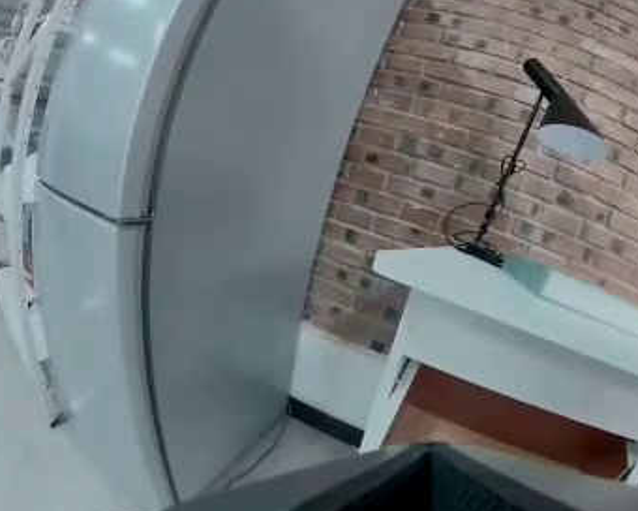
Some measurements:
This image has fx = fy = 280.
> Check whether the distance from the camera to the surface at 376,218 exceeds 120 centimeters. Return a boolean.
false
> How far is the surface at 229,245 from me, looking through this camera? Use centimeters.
That's 54.8 centimeters.
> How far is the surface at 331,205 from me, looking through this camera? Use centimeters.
Its depth is about 87.3 centimeters.
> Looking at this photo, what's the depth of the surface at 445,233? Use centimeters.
Approximately 70.7 centimeters.
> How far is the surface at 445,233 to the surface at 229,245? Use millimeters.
Best guess: 519 millimeters.
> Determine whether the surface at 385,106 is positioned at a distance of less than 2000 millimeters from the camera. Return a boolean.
true
